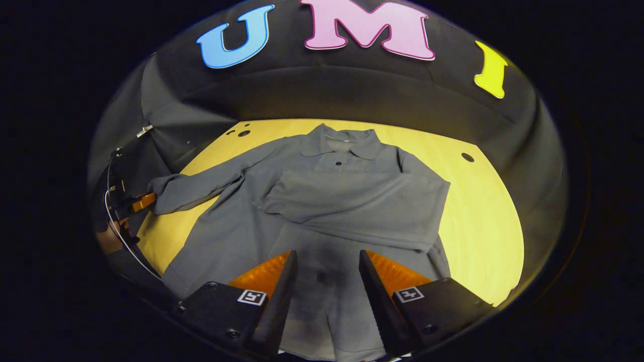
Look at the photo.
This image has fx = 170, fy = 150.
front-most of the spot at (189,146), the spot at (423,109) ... The spot at (423,109).
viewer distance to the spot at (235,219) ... 0.282 metres.
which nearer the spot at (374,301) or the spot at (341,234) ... The spot at (374,301).
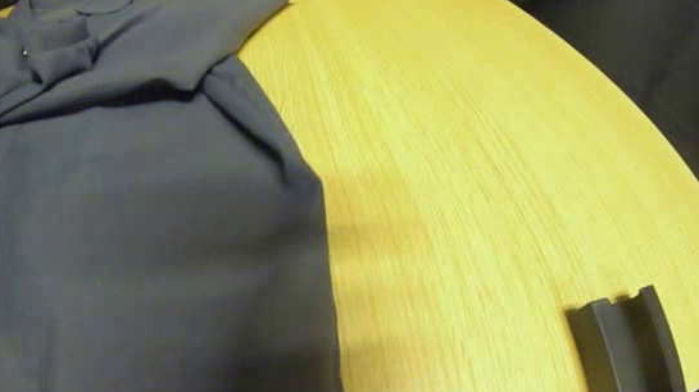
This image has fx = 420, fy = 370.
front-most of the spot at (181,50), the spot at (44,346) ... The spot at (44,346).
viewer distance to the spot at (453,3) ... 0.445 metres.
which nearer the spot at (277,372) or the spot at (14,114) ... The spot at (277,372).
